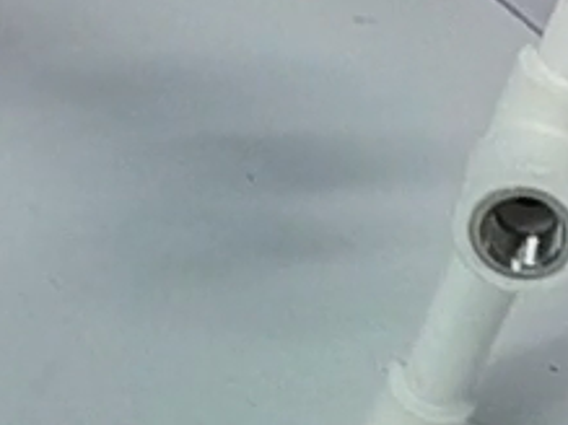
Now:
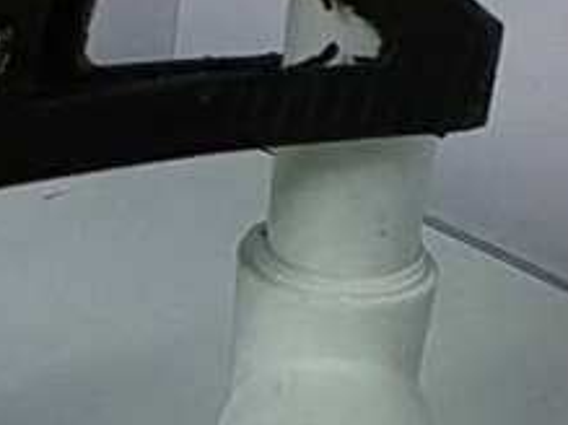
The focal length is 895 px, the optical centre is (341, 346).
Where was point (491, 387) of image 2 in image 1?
out of view
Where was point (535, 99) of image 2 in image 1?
out of view
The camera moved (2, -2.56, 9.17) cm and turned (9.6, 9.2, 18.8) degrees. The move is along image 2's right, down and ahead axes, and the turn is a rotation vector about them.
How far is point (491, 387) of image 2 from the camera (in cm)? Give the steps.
In image 1: out of view, so can't triangulate
Estimated depth ≈ 44.8 cm
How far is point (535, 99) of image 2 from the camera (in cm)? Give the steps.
In image 1: out of view, so can't triangulate
Estimated depth ≈ 58.8 cm
